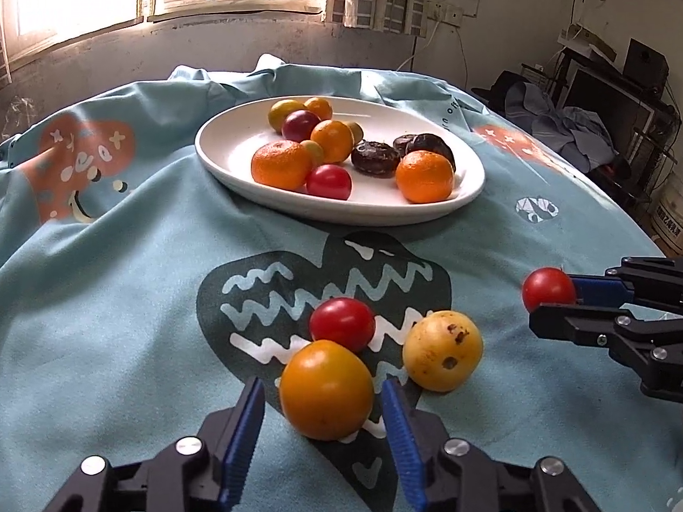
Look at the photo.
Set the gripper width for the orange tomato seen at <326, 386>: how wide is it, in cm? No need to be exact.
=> 4 cm
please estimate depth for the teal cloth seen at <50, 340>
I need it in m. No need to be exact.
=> 0.14 m
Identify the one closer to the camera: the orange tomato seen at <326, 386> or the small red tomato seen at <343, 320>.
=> the orange tomato
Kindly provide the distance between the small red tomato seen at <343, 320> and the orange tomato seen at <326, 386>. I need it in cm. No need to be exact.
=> 4 cm
